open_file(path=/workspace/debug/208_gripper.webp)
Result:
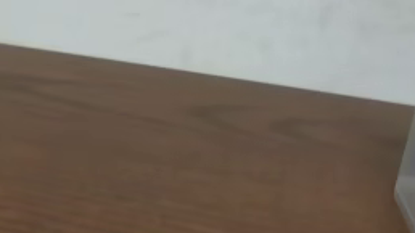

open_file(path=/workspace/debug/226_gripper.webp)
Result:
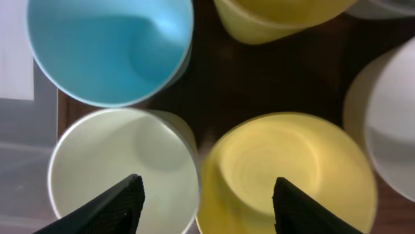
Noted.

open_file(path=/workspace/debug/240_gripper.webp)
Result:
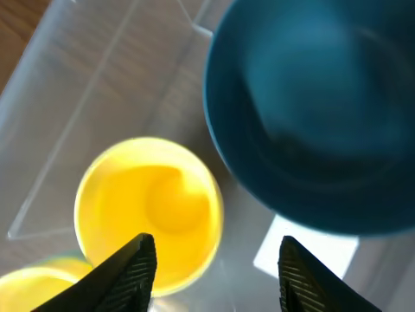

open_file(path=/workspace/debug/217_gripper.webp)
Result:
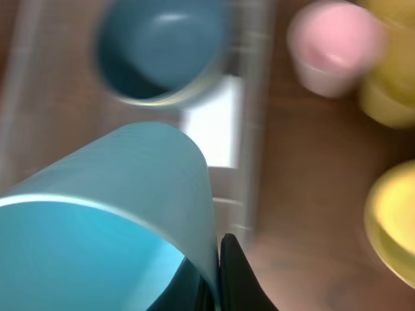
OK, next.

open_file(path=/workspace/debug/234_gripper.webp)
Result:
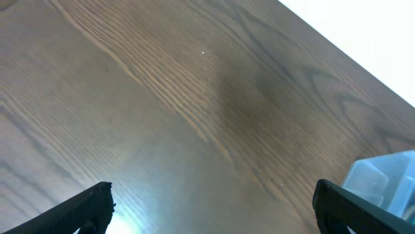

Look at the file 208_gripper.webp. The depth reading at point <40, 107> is 500mm.
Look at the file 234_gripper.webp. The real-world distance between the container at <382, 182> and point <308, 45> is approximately 310mm.
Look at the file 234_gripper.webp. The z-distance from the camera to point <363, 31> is 407mm.
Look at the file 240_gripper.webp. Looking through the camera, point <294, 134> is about 221mm away.
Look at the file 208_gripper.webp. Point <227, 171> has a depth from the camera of 449mm.
